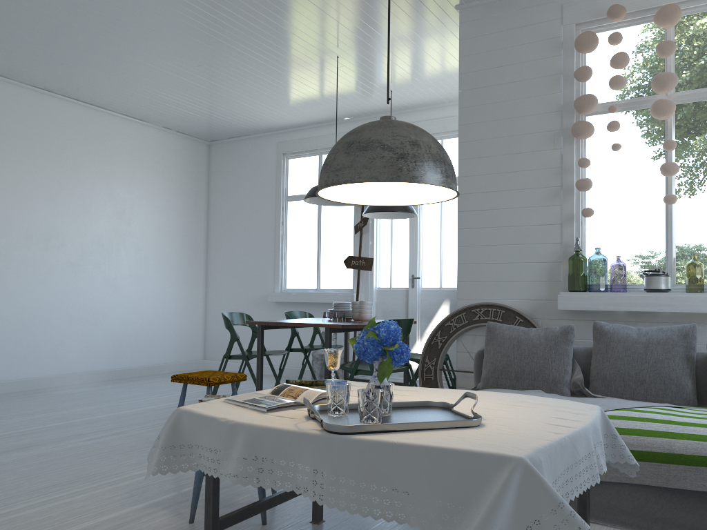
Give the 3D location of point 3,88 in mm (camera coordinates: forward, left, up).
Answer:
(7136, 4085, 2186)

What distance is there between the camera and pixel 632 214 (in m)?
4.55

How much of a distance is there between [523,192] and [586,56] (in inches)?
45.0

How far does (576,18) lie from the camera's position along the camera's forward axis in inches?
187

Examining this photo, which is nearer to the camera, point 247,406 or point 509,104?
point 247,406

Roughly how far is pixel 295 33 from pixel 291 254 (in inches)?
151

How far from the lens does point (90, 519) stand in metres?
3.15

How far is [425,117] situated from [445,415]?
6289mm

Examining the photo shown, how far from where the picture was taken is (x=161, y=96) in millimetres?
7756

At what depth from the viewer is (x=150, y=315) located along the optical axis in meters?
8.95

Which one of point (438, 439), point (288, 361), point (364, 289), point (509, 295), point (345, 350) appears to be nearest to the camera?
point (438, 439)

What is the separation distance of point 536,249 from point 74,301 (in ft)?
19.4

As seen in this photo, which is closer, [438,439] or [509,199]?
[438,439]

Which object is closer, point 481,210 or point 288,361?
point 481,210

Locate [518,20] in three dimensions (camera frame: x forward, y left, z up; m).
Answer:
(4.99, -1.35, 2.09)

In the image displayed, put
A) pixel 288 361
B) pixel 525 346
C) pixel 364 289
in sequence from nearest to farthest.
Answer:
1. pixel 525 346
2. pixel 364 289
3. pixel 288 361

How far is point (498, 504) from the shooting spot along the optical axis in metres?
1.70

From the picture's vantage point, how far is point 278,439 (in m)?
2.08

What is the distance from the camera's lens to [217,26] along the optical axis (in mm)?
5714

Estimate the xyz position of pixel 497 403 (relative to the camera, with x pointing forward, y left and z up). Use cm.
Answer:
(261, -61, -54)

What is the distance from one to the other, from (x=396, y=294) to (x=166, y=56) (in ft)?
13.1

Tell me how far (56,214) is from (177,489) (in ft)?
17.3

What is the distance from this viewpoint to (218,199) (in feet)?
32.3
